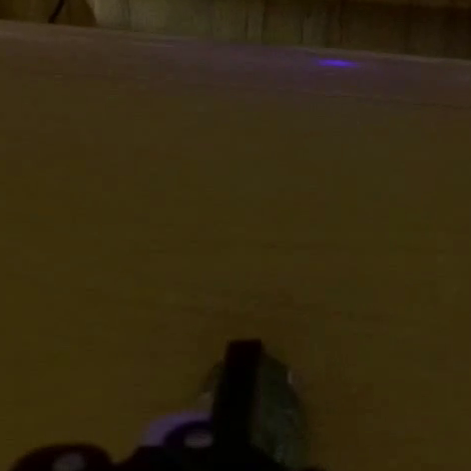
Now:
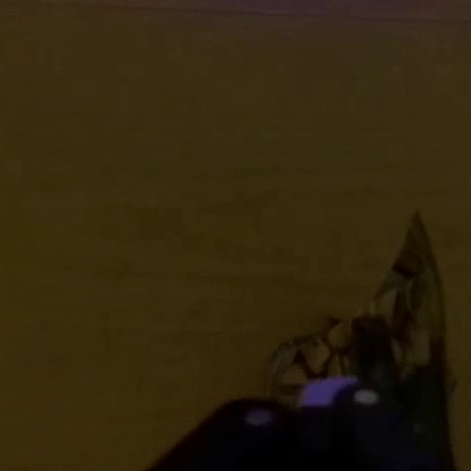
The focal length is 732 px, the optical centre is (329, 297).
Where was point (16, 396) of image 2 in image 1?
[20, 383]
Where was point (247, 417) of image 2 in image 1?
on the gripper
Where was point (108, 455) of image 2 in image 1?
[88, 431]
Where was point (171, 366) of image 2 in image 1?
[136, 371]
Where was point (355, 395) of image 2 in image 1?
on the gripper
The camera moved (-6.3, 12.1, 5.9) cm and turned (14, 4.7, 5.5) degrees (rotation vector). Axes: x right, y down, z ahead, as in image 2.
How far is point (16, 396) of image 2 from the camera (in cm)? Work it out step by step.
Match in image 1: (20, 383)
Lens distortion: small
Without the rotation = (20, 383) rotated by (-14, -4.7, -5.5) degrees = (-58, 618)
Disparity in y = 618 - 396 = 222 px
Pixels from centre = 618 - 297 = 321 px
Depth = (focal length · move down - pixels from centre · move ahead) / disparity = (732 · 12.1 - 321 · 5.9) / 222 = (8857.2 - 1893.9) / 222 = 6963.3 / 222 = 31.4 cm
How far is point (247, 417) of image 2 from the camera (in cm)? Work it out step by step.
Match in image 1: it moves with the camera, so can't triangulate
Estimated depth ≈ 11.9 cm
